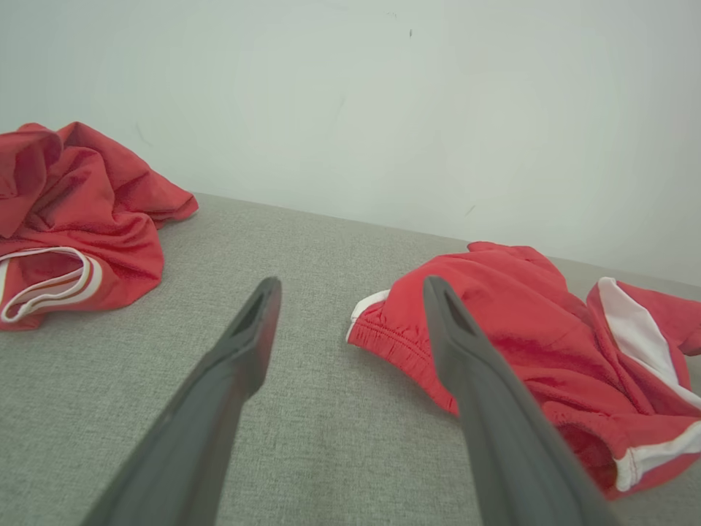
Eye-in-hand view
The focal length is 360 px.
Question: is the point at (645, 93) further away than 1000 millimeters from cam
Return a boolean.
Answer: False

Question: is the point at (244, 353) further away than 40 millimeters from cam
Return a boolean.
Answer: True

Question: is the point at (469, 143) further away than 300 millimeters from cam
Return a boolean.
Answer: True

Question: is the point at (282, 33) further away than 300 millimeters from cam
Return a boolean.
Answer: True

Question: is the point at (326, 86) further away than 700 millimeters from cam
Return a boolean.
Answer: False

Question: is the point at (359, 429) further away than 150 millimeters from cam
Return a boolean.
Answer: True

